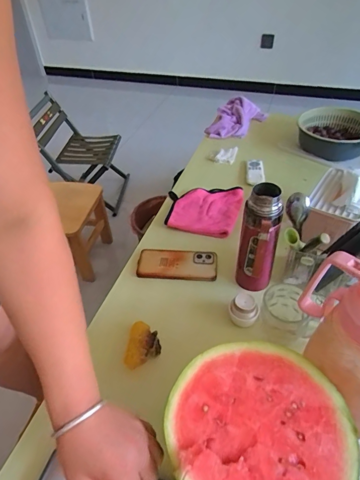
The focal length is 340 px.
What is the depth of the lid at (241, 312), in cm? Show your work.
Edges: (243, 292), (243, 327)
Physical size across the view ≈ 6.4 cm
Apparent size = 327 - 292 = 35 px
Depth = focal length * physical size / apparent size = 340 * 6.4 / 35 = 62.2 cm
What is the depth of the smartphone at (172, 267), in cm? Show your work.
Edges: (137, 263), (217, 267)
Physical size across the view ≈ 16.9 cm
Apparent size = sqrt((217 - 137)^2 + (267 - 263)^2) = 80 px
Depth = focal length * physical size / apparent size = 340 * 16.9 / 80 = 71.8 cm
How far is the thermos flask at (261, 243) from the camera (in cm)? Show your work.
Edges: (267, 182), (252, 291)
Physical size across the view ≈ 19.8 cm
Apparent size = sqrt((267 - 252)^2 + (291 - 182)^2) = 110 px
Depth = focal length * physical size / apparent size = 340 * 19.8 / 110 = 61.2 cm
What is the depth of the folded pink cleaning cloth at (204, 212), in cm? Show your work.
Edges: (168, 212), (239, 212)
Physical size across the view ≈ 17.8 cm
Apparent size = 239 - 168 = 71 px
Depth = focal length * physical size / apparent size = 340 * 17.8 / 71 = 85.2 cm
